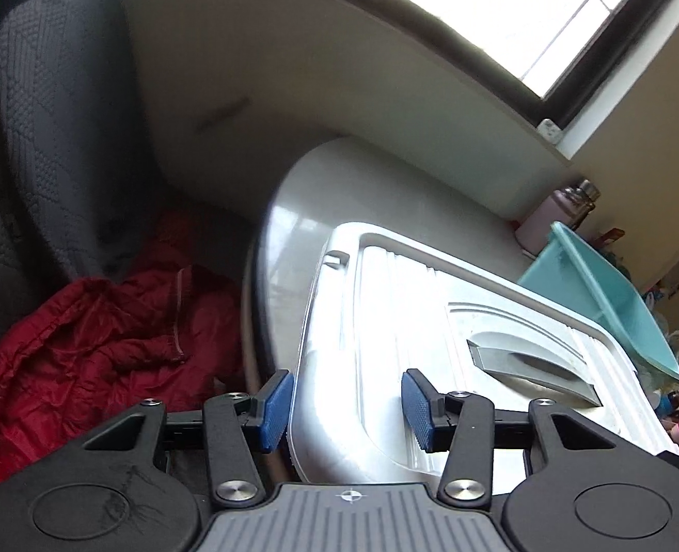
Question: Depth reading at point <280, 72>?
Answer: 65.7 cm

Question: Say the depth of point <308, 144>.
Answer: 76.7 cm

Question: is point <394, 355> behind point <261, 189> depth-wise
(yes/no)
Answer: no

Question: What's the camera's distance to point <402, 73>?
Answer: 67.5 cm

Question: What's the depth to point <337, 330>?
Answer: 15.9 cm

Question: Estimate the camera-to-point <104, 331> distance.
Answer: 46.7 cm

